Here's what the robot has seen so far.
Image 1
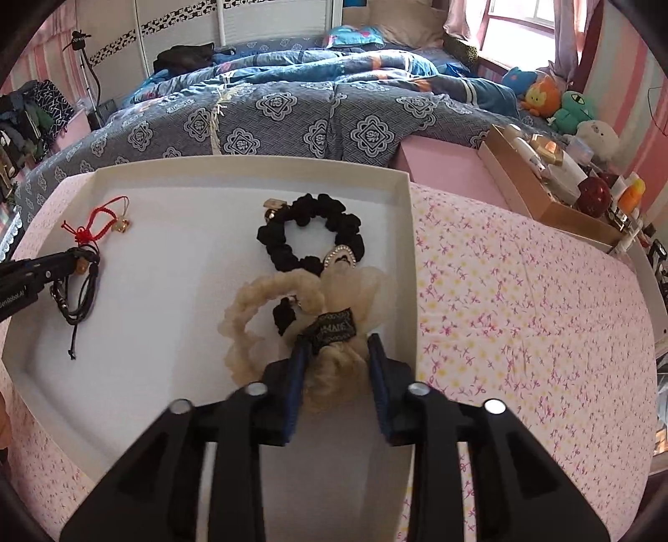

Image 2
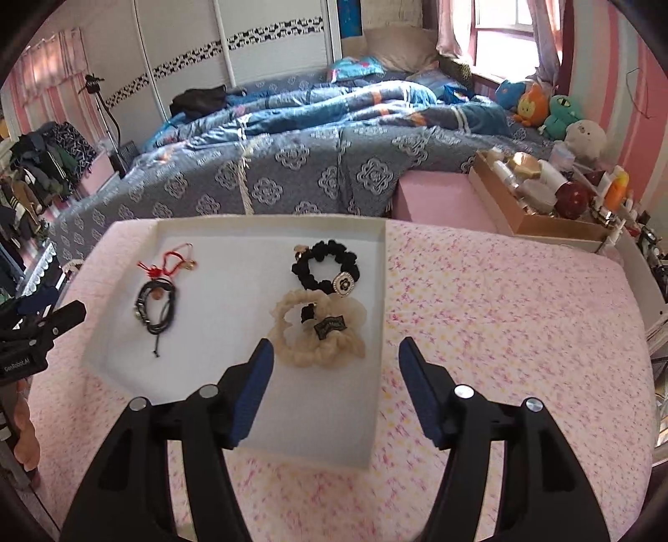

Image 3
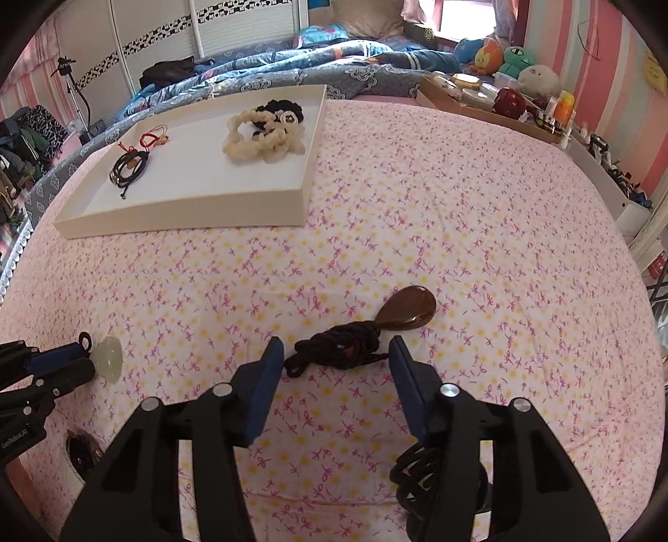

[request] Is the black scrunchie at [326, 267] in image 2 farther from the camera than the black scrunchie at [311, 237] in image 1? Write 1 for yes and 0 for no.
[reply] 1
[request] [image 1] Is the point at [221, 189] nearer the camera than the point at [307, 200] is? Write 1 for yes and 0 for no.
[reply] 0
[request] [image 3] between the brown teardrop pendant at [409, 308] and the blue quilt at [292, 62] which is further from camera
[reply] the blue quilt
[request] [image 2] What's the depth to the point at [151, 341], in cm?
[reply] 23.2 cm
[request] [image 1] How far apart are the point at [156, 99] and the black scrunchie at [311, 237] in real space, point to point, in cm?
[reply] 151.1 cm
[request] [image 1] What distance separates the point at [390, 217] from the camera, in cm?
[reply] 18.2 cm
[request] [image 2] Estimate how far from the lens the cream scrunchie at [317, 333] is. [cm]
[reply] 21.4 cm
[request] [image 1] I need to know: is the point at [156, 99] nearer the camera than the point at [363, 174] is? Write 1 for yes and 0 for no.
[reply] 0
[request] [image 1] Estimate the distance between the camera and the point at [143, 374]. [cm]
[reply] 11.6 cm
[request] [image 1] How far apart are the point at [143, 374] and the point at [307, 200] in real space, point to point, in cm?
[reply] 15.4 cm
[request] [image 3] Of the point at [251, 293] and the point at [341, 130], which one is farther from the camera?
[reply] the point at [341, 130]
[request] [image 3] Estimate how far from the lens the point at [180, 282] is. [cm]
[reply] 15.6 cm
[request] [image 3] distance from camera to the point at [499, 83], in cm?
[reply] 42.1 cm
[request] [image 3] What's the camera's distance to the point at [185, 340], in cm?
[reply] 13.5 cm
